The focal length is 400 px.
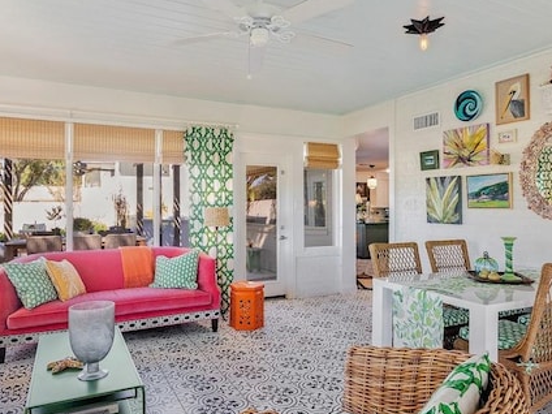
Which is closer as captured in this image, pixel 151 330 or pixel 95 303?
pixel 95 303

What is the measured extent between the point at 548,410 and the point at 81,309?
299 centimetres

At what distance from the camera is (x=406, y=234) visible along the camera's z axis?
510cm

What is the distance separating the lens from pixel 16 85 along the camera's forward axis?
166 inches

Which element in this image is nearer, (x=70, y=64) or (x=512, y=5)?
(x=512, y=5)

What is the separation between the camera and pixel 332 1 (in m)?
2.28

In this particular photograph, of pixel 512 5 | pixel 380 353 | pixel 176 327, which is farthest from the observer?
pixel 176 327

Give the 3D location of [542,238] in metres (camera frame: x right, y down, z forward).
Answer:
(2.38, 0.29, 3.73)

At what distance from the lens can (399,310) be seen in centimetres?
293

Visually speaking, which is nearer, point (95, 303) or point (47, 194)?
point (95, 303)

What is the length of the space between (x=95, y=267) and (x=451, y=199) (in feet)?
12.7

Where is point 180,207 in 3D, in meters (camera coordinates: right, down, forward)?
(-1.25, 0.01, 5.23)

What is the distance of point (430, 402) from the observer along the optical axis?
107 cm

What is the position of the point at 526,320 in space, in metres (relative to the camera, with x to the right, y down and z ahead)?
(1.80, 0.82, 2.99)

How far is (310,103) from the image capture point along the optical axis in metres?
5.53

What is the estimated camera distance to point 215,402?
270cm

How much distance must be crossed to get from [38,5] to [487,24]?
3285 mm

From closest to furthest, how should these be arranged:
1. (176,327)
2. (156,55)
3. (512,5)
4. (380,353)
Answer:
(380,353) → (512,5) → (156,55) → (176,327)

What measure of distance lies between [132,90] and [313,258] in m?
3.37

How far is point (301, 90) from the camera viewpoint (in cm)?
489

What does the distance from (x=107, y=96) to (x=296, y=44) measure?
2.49 metres

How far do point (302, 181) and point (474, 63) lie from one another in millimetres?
2671

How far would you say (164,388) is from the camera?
9.49ft
